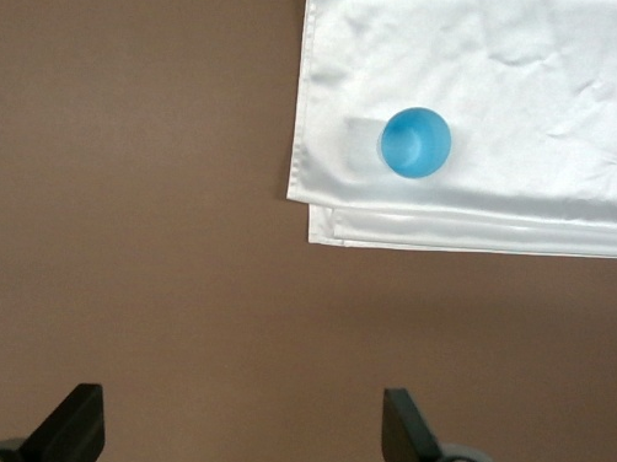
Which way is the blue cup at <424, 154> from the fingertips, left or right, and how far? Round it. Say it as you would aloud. right by eighteen centimetres
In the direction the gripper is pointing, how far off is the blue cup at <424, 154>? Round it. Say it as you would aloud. thirty-seven centimetres
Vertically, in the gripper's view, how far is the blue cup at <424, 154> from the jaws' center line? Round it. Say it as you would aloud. up by eleven centimetres
